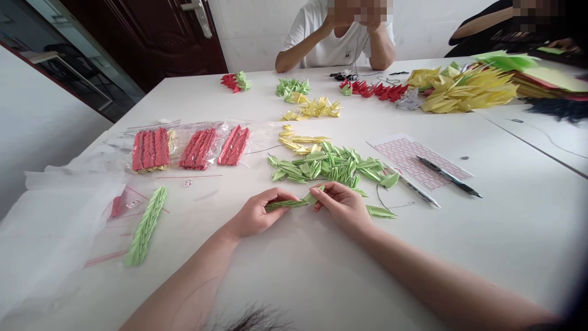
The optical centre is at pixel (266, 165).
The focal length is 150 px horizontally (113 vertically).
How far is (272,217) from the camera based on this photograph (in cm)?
23.8

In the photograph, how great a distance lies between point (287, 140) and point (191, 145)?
264 millimetres

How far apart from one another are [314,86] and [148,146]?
714 mm

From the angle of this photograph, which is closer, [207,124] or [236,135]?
[236,135]

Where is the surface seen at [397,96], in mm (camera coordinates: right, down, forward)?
(463, -325, 513)

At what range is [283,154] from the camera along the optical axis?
385 millimetres

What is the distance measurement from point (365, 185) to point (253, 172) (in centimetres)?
25.4

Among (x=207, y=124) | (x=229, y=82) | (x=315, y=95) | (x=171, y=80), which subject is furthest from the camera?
(x=171, y=80)

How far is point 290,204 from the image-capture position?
26.3 cm

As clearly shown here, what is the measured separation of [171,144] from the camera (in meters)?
0.410

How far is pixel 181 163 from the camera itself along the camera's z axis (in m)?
0.368

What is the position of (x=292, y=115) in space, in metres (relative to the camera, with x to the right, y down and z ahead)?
(0.086, -0.224, 0.478)

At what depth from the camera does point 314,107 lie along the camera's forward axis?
1.567ft

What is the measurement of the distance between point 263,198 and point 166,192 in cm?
24.6

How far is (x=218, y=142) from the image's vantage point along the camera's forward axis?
0.411m

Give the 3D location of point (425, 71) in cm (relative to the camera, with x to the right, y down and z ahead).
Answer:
(61.3, -48.3, 55.9)

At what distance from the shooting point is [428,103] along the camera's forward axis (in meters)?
0.472

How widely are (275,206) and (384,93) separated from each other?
67.2 centimetres

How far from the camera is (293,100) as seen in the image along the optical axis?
1.852 feet

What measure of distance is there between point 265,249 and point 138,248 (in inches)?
9.07

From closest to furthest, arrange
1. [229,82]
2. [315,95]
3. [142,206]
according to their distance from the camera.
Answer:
[142,206]
[315,95]
[229,82]

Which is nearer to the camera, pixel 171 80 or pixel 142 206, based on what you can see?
pixel 142 206

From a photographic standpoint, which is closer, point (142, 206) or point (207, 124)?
point (142, 206)
